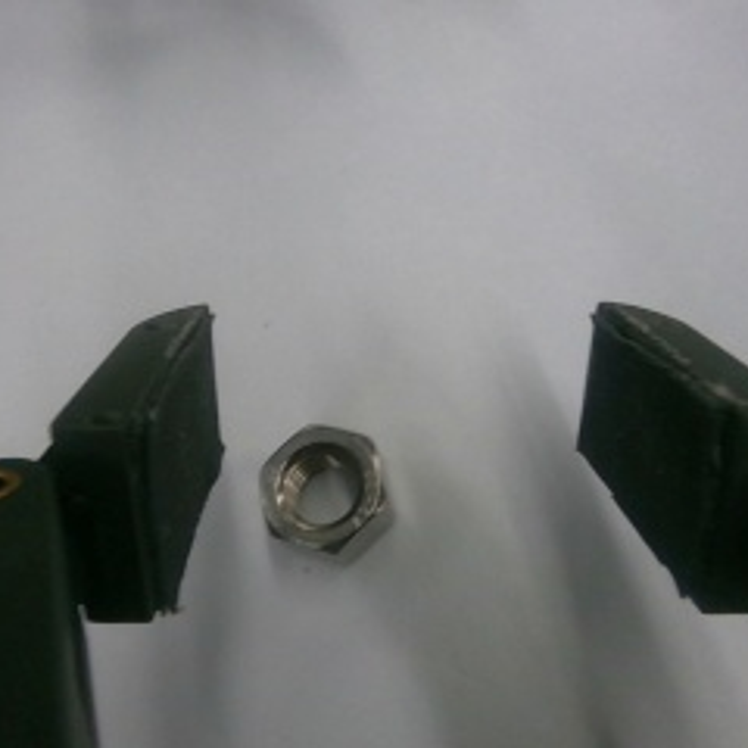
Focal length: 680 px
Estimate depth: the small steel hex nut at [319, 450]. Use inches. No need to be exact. 5in
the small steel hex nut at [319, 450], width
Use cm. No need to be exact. 2cm
